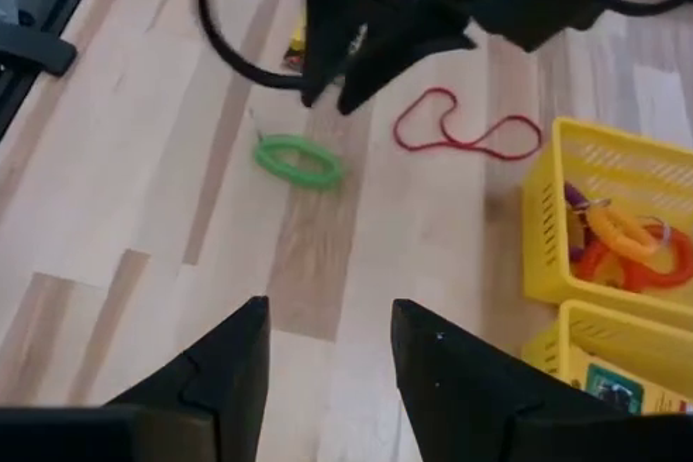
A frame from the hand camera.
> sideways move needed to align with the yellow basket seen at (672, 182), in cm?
right 24.5 centimeters
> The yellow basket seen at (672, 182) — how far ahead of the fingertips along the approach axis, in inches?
7.9 inches
